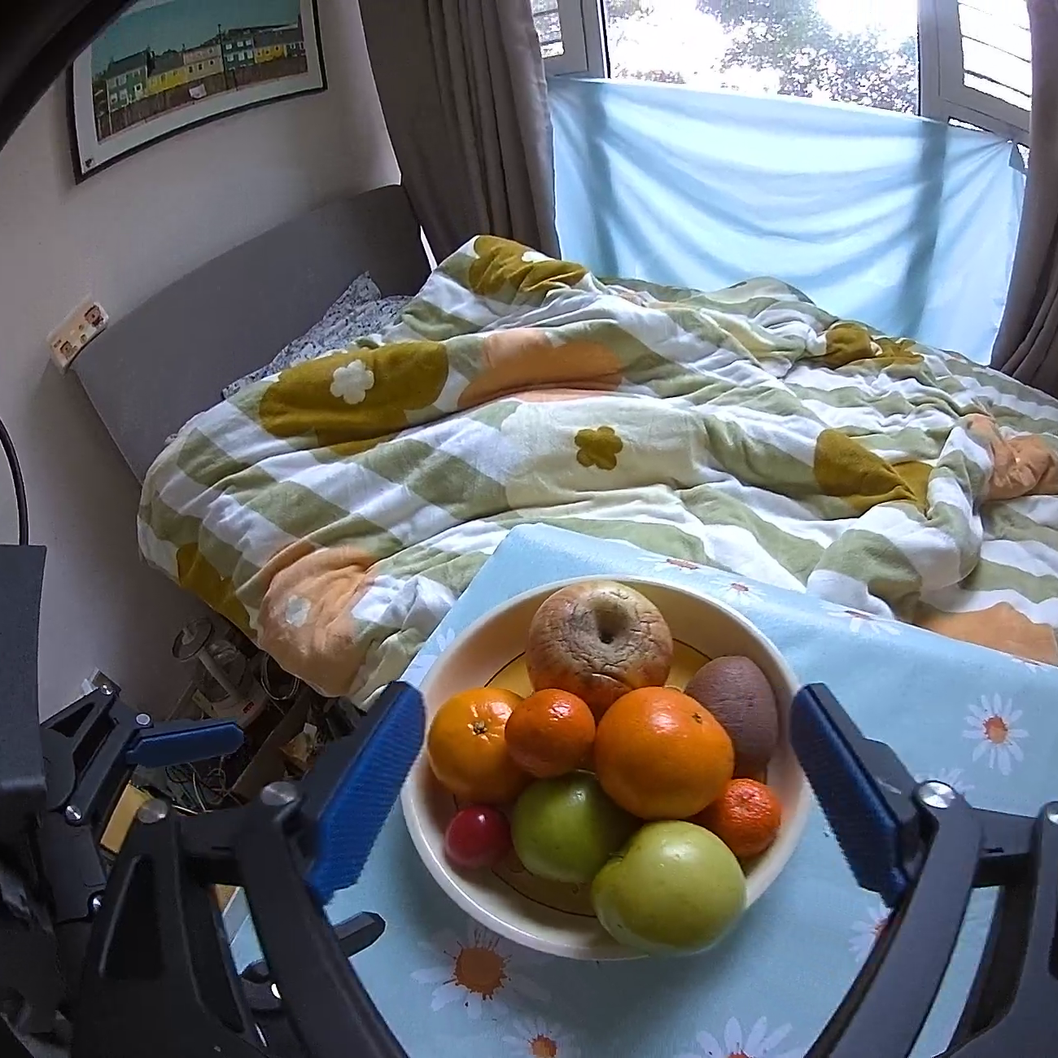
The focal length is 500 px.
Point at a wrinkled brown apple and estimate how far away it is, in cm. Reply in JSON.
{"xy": [599, 640], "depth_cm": 22.7}
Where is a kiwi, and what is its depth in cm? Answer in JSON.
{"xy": [730, 688], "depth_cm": 22.2}
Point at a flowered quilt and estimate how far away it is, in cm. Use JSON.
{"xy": [748, 431], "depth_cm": 66.0}
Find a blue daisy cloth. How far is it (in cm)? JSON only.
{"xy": [1015, 732], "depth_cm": 21.7}
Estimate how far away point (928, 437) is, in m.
0.678
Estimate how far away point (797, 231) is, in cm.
105.8
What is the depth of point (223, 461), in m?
0.641
